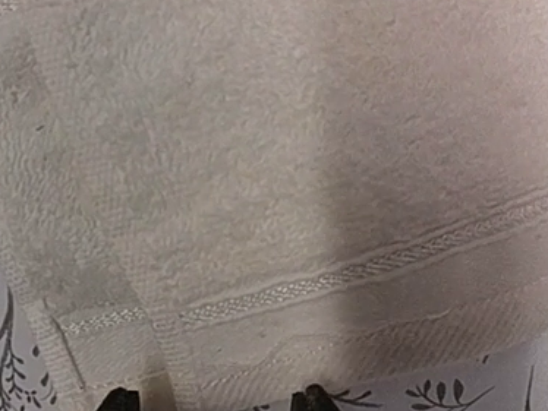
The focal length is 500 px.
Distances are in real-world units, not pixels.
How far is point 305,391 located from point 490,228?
0.048 metres

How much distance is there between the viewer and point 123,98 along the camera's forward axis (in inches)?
3.54

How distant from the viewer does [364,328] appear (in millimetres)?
101

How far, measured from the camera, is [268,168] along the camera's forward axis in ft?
0.308

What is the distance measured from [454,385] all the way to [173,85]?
0.363ft

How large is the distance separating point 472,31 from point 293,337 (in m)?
0.071

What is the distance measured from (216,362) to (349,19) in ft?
0.240

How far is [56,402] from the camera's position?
10.4 cm

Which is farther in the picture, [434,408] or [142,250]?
[434,408]

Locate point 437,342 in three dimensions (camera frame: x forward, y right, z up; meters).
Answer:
(0.102, 0.035, -0.030)

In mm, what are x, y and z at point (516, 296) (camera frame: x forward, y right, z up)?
(98, 52, -20)

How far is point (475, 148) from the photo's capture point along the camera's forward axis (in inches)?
3.65

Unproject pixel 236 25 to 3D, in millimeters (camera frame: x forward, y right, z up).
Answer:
(90, -7, 34)

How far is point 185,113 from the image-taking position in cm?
9.1

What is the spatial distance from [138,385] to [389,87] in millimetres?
81

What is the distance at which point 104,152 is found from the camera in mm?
91

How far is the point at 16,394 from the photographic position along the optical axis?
10.2 cm

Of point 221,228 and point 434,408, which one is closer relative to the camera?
point 221,228

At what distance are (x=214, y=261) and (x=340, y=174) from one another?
2.9cm

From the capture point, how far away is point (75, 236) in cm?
9.4
